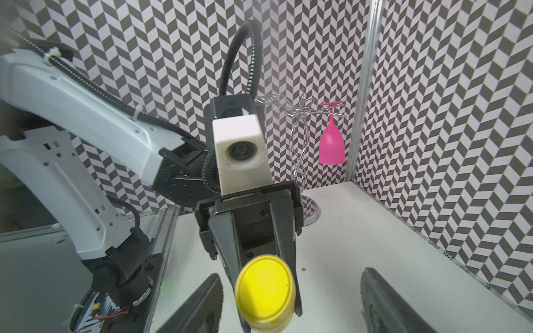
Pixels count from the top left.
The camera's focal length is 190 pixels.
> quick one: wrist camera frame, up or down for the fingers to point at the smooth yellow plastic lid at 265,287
down
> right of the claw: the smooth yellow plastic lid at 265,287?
no
